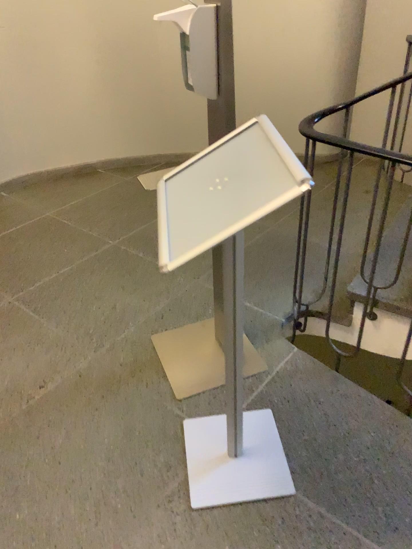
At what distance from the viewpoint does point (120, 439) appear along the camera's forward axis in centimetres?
162

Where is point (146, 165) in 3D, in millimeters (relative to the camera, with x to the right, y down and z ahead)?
(-493, -862, 3791)

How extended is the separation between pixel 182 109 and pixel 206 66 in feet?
8.07

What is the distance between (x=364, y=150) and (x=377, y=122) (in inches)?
68.4

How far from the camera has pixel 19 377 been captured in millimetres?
1887

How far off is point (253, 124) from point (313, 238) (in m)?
1.23

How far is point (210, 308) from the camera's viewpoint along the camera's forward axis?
221 centimetres

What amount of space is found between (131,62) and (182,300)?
2089 mm

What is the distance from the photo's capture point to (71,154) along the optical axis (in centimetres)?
366

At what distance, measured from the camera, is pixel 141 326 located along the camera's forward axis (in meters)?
2.12

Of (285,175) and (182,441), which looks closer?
(285,175)

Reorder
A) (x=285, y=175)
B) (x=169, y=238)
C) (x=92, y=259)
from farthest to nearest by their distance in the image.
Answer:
(x=92, y=259) → (x=169, y=238) → (x=285, y=175)

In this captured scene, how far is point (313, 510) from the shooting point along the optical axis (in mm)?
1385

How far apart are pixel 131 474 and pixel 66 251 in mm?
1557

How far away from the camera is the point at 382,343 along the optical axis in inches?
83.1

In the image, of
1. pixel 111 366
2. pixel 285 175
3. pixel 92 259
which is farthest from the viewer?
pixel 92 259

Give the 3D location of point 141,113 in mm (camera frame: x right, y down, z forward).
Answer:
(-505, -1233, 3621)

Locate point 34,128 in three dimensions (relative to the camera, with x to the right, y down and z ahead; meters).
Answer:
(-1.29, -1.06, 3.45)

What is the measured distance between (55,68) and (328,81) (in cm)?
200

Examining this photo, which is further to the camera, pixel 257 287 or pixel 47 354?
pixel 257 287

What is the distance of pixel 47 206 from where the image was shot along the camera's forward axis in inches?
128

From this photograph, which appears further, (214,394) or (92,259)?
(92,259)

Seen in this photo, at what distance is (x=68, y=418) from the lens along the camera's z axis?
5.58 ft
